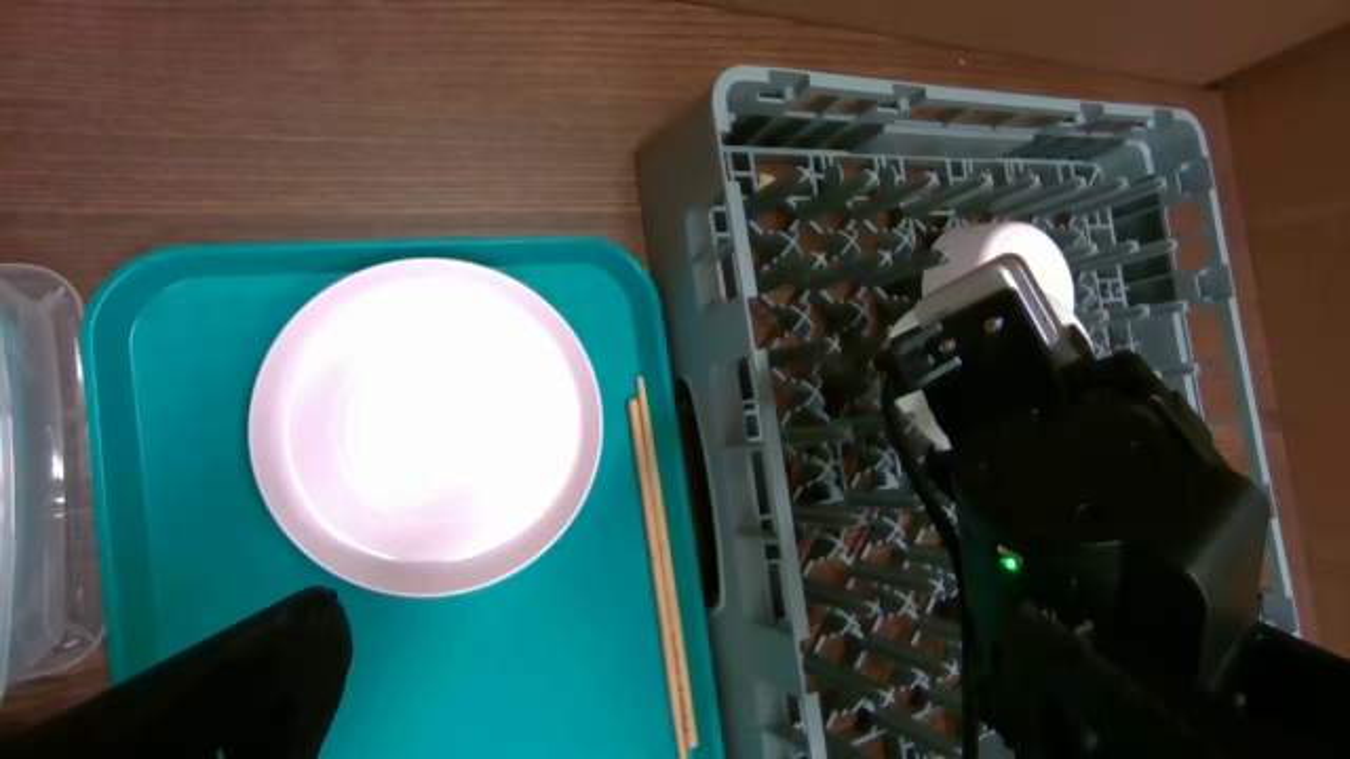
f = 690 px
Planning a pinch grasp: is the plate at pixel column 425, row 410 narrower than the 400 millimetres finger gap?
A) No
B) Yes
B
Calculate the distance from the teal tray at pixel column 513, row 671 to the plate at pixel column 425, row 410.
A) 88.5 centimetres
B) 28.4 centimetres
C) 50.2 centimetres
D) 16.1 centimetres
D
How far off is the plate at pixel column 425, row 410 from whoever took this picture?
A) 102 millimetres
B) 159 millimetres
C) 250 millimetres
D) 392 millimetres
D
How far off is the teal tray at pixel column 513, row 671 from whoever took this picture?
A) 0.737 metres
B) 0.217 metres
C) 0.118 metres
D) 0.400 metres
D
